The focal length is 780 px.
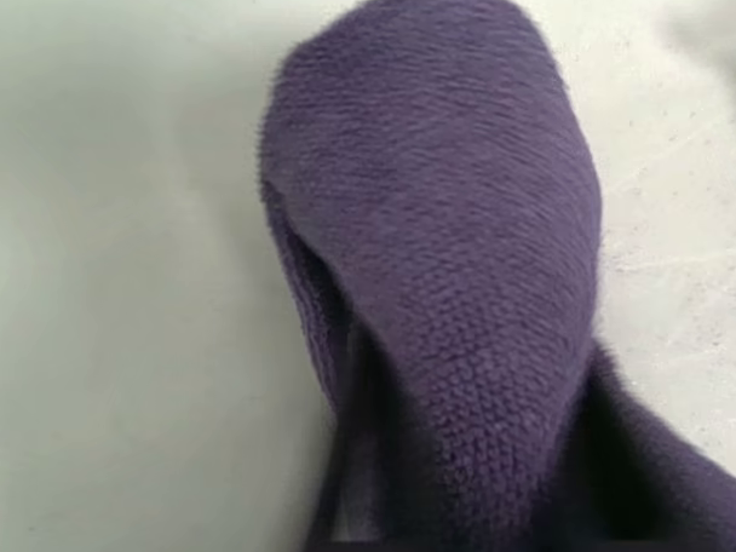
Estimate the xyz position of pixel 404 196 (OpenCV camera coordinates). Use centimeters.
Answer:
(0.5, -0.9, 9.6)

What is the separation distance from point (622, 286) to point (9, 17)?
0.136 metres

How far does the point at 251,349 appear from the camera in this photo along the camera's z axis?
15.6 centimetres

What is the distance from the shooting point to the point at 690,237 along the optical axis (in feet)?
0.492

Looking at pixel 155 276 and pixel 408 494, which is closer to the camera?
pixel 408 494

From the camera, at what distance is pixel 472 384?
0.088 meters

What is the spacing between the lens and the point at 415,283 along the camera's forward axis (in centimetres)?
9.3

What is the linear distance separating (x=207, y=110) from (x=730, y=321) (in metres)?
0.111

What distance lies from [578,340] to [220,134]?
9.4 cm

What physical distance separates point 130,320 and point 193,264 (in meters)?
0.017

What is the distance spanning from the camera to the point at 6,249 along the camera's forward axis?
0.162 meters

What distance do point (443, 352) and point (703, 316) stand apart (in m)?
0.081

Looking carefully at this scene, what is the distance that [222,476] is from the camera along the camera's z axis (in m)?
0.154

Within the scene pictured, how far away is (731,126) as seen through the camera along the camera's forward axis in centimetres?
15.1

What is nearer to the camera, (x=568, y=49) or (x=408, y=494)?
(x=408, y=494)

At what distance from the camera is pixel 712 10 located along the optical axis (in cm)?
15.4

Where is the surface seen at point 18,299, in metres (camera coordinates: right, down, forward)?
(-0.071, 0.005, 0.161)

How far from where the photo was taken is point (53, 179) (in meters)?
0.163

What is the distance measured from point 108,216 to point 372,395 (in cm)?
8.6

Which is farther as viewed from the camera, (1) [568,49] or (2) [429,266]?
(1) [568,49]

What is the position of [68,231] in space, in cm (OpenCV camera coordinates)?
(-6.0, -0.9, 16.1)
